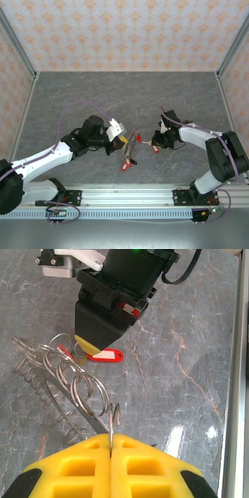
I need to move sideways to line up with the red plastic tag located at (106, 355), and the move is 0.006 m to the left.
